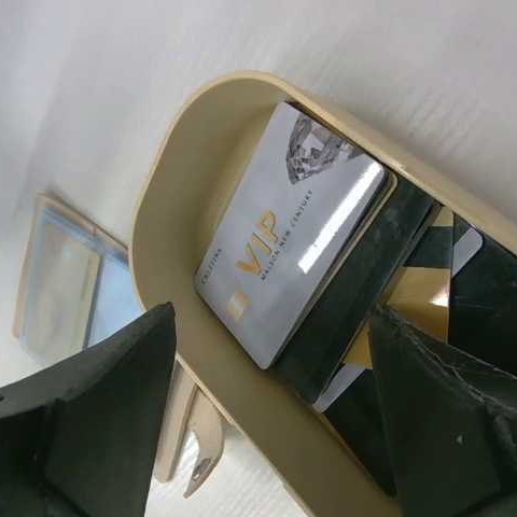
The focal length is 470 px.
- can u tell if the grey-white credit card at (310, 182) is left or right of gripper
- Right
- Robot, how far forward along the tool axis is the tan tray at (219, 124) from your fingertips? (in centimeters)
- Approx. 6.5 cm
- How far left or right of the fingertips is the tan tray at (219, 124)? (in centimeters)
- Left by 1.9 cm
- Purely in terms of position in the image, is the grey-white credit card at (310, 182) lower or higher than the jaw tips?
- Higher
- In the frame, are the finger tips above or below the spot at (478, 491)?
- Above
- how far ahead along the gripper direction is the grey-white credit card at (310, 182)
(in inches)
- Approx. 1.5 in
